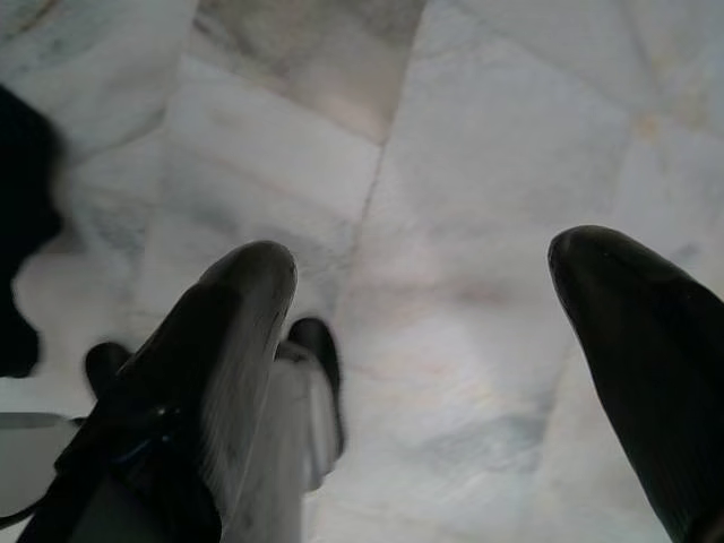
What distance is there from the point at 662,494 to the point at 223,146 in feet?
2.110

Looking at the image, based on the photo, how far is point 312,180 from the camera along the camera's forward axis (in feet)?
2.073

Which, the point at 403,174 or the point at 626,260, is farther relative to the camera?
the point at 403,174

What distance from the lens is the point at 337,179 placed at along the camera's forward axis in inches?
24.89

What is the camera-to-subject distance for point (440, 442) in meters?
0.649

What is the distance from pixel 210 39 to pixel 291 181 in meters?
0.227

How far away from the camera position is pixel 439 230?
636mm

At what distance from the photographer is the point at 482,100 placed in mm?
630

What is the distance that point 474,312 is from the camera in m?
0.640

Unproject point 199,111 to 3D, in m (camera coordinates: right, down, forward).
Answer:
(-0.228, -0.214, 0.629)

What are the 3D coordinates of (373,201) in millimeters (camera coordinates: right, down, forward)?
(15, -88, 634)

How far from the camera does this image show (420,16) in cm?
62.5

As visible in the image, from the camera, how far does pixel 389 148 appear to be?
2.073 ft

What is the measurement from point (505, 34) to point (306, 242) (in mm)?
400

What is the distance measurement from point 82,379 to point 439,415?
0.511 meters

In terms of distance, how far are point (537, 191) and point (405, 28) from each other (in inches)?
11.48

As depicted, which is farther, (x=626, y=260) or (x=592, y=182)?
(x=592, y=182)

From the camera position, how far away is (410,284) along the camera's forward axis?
2.092ft

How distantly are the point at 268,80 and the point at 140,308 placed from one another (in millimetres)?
365

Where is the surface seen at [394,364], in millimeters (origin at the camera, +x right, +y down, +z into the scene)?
(44, 140, 641)
